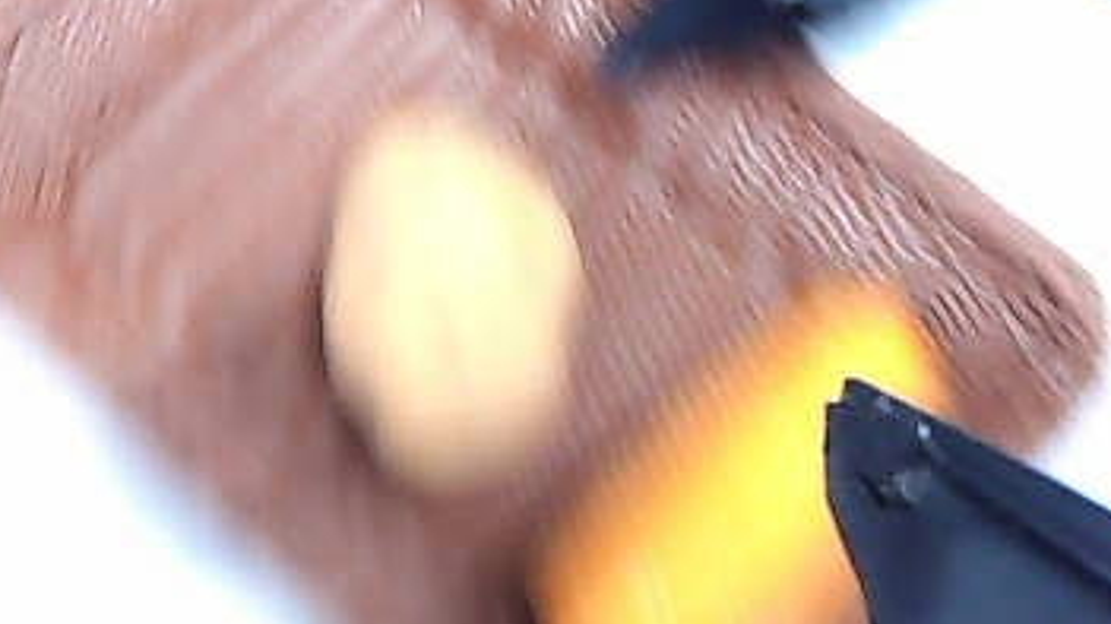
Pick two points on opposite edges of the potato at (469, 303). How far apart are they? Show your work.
Real span ≈ 7.9 cm
Opposite edges: (324, 284), (581, 319)
Apparent span = √((581 − 324)² + (319 − 284)²) = 259 px
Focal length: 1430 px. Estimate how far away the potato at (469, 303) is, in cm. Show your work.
Distance from the camera = focal length × real span / apparent span = 1430 × 7.9 / 259 = 43.6 cm
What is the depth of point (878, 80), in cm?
52.7
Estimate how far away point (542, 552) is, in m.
0.44
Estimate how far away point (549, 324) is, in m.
0.42
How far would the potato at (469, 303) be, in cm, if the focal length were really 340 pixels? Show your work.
Distance from the camera = focal length × real span / apparent span = 340 × 7.9 / 259 = 10.4 cm
